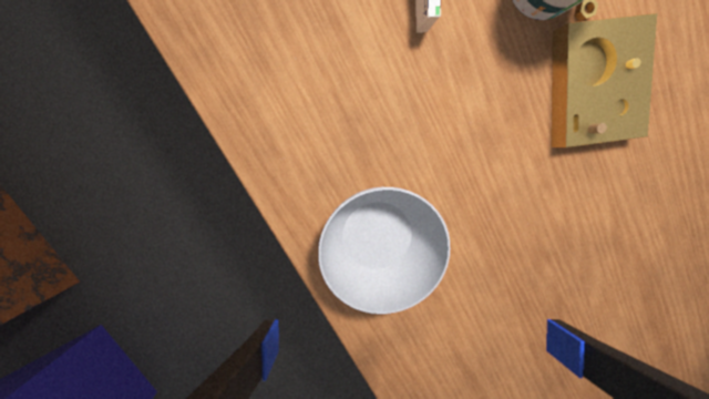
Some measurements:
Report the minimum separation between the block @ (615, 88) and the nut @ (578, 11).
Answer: 0.006 m
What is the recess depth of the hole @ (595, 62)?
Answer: 0.011 m
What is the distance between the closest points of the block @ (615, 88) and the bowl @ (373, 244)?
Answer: 0.153 m
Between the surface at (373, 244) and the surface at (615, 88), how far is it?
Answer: 0.286 m
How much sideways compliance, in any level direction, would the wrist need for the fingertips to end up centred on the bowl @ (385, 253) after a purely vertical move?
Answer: 0.028 m
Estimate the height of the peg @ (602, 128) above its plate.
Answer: 0.011 m
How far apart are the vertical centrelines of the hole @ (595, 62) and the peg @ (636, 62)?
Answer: 0.036 m
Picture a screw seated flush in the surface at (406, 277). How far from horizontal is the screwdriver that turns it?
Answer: 30°
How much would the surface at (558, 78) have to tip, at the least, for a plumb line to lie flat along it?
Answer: 0°
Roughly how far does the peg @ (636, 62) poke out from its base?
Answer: 0.006 m
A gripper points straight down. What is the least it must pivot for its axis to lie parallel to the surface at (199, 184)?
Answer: 90°
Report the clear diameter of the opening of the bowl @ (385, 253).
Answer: 0.119 m
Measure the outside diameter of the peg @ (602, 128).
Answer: 0.010 m
